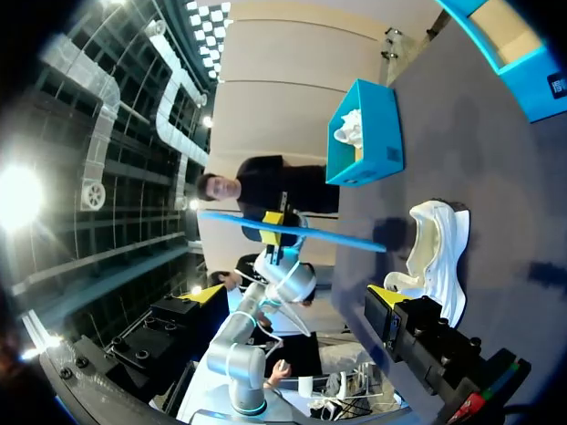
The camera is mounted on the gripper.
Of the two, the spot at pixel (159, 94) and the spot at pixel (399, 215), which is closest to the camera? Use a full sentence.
Depth-wise, of the spot at pixel (159, 94) and the spot at pixel (399, 215), the nearer is the spot at pixel (399, 215).
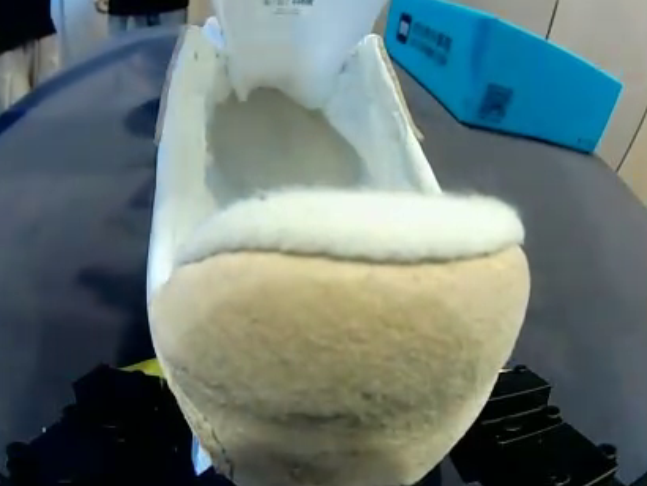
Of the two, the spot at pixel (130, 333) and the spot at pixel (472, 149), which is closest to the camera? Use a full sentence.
Depth-wise, of the spot at pixel (130, 333) and the spot at pixel (472, 149), the nearer is the spot at pixel (130, 333).
